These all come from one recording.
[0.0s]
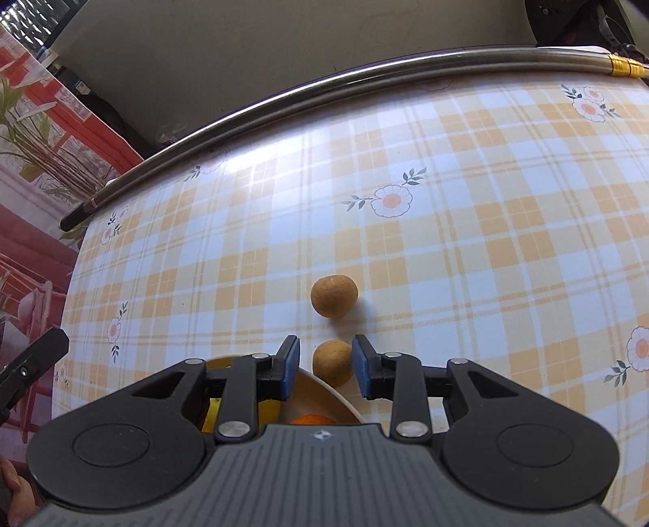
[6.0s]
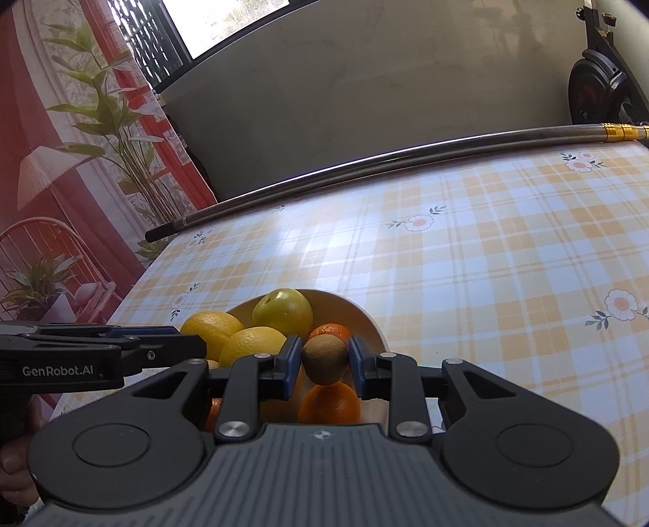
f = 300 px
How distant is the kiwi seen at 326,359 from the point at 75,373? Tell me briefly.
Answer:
Approximately 4 in.
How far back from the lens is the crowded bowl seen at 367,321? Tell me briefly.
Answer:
Approximately 8 in.
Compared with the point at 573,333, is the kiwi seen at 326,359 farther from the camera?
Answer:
Nope.
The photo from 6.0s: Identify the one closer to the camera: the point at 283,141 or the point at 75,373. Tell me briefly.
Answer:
the point at 75,373
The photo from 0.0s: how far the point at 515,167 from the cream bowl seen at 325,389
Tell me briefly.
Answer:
8 in or so.
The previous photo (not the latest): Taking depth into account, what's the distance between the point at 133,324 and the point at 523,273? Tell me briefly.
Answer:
About 14 in, straight-line.
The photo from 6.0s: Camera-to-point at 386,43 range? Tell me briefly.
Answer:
It's about 40 in away.
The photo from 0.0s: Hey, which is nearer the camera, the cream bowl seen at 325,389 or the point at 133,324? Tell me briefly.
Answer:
The cream bowl seen at 325,389 sits closer.
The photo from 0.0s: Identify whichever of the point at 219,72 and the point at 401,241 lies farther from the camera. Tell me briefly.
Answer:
It would be the point at 219,72.
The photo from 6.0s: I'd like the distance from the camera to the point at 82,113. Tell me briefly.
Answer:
It's 24 in away.
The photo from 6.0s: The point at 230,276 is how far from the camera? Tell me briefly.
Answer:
Depth: 15 in.
